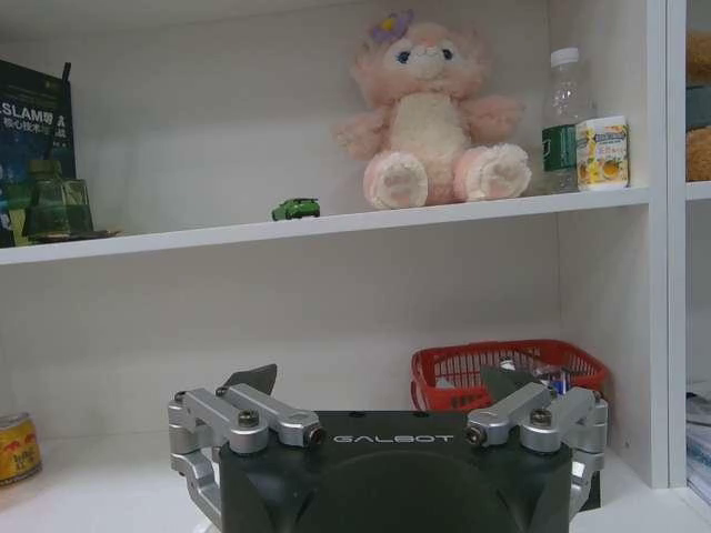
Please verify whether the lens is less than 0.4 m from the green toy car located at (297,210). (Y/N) N
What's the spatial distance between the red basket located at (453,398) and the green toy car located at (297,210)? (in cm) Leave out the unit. 30.6
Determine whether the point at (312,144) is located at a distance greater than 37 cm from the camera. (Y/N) Y
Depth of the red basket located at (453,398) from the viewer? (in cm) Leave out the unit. 55.5
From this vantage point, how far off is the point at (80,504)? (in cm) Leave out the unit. 57.9
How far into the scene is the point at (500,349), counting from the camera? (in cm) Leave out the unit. 71.7
